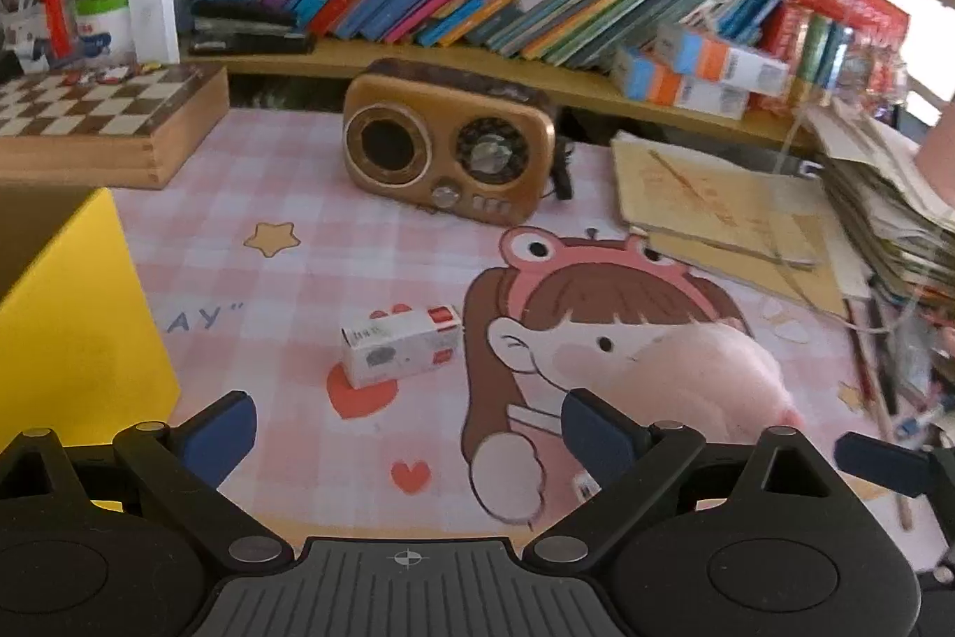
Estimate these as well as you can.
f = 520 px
Need to know how long the small white carton at <402, 347> is before moving on.
0.057m
Tell me how far into the scene the yellow box at <60, 347> sits, measured from the camera.
0.137m
How much distance separates the camera from the pink checked mat at <297, 277>?
0.300m
Give me the depth of the small white carton at <402, 347>.
0.239m
